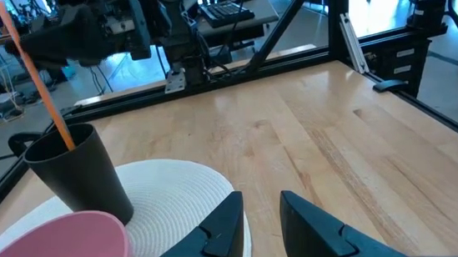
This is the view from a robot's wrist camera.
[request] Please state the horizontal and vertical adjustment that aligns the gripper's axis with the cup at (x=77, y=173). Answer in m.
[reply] Aligning the claw with the cup at (x=77, y=173) in the tool frame takes 0.182 m to the left and 0.065 m down.
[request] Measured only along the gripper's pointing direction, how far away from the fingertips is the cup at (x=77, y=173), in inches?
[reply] To be level with the cup at (x=77, y=173), the gripper must still advance 6.7 in.
